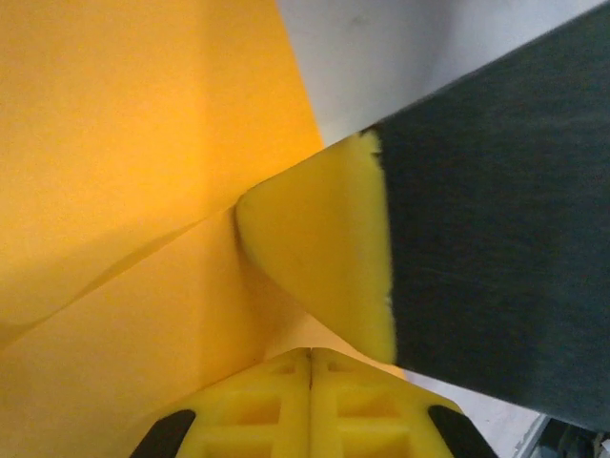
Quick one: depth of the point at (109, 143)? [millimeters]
65 mm or so.
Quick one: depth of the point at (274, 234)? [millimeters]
68 mm or so.
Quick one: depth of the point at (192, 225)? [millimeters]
76 mm or so.
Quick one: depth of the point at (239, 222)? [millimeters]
78 mm or so.
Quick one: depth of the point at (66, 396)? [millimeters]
67 mm or so.
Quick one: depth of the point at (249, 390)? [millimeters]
71 mm or so.
